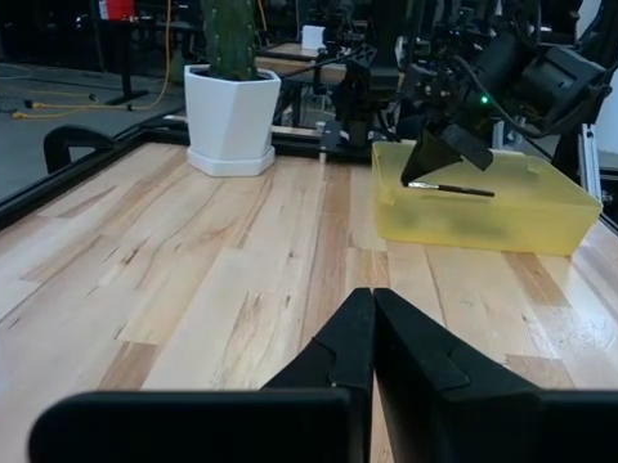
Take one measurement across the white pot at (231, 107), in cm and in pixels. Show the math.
Real size ≈ 13.3 cm
Edges: (232, 81), (232, 175)
Size in the image = 175 - 81 = 94 px
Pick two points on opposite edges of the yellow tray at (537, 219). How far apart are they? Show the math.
Real size ≈ 25.1 cm
Edges: (375, 190), (601, 209)
Size in the image = sqrt((601 - 375)^2 + (209 - 190)^2) = 227 px
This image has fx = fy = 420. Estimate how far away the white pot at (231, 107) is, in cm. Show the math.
Depth = focal length * real size / size in the image = 420 * 13.3 / 94 = 59.4 cm
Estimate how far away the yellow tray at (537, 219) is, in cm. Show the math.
Depth = focal length * real size / size in the image = 420 * 25.1 / 227 = 46.4 cm
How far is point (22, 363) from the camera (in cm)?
28.4
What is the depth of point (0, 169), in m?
2.660
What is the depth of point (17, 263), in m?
0.384
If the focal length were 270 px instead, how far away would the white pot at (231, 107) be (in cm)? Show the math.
Depth = focal length * real size / size in the image = 270 * 13.3 / 94 = 38.2 cm
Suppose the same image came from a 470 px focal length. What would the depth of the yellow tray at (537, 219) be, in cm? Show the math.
Depth = focal length * real size / size in the image = 470 * 25.1 / 227 = 52.0 cm
